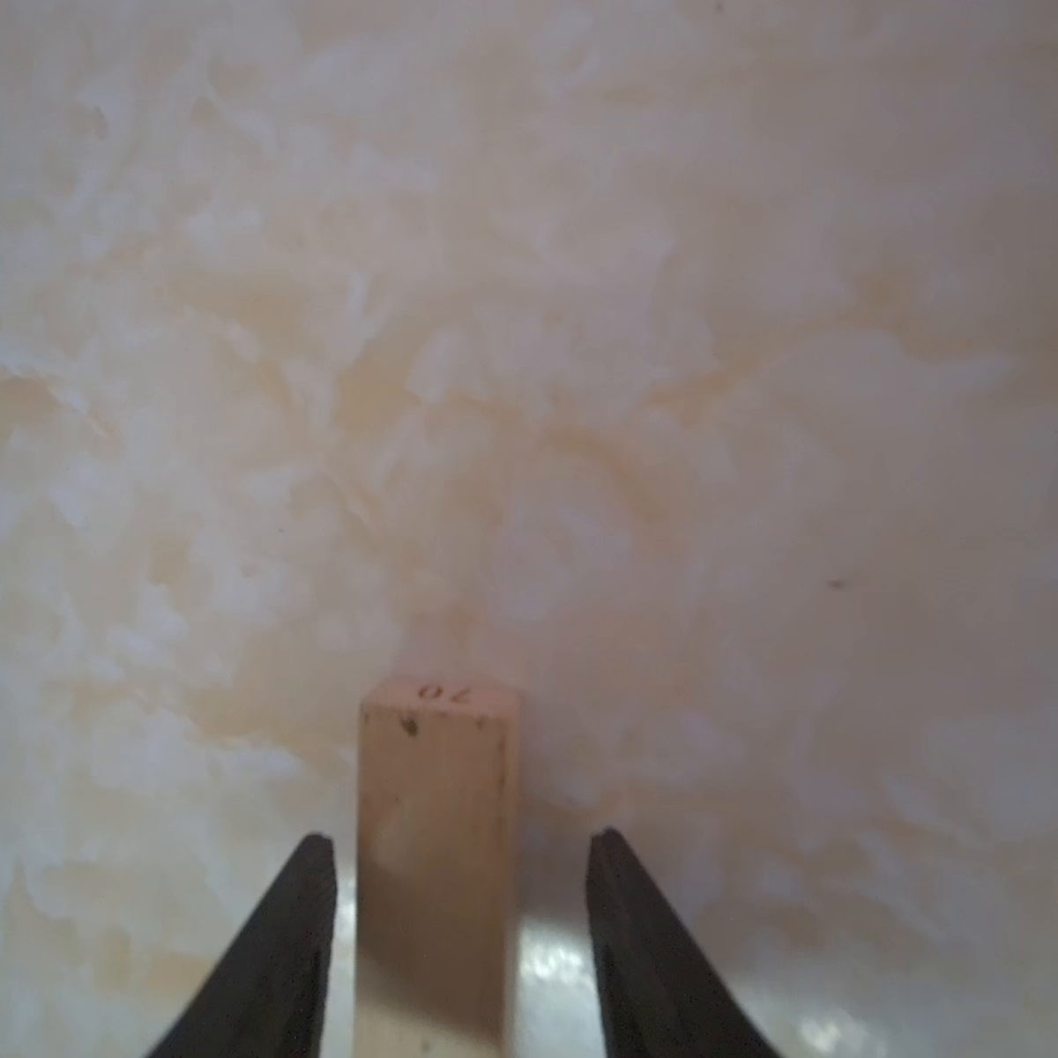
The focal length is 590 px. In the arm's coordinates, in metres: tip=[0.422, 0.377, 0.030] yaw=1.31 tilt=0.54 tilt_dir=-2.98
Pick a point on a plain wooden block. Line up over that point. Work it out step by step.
Plain wooden block: pixel (437, 729)
Where the gripper would land: (455, 868)
Offset right in the picture ≈ -0.002 m
Offset up in the picture ≈ 0.022 m
Picture right, in the arm's axes = (cos(yaw), sin(yaw)) = (cos(1.31), sin(1.31)) = (0.258, 0.966)
Picture up, in the arm's axes = (-sin(yaw), cos(yaw)) = (-0.966, 0.258)
Move = offset right × picture right + offset up × picture up = -0.002 × (0.258, 0.966) + 0.022 × (-0.966, 0.258) = (-0.022, 0.004) m
New position = tip + move = (0.422, 0.377) + (-0.022, 0.004) = (0.400, 0.381) m
Distance to move = √((-0.022)² + 0.004²) = 0.022 m
Lined up to begin with (within 0.02 m)? 0.022 ≥ 0.02, so no
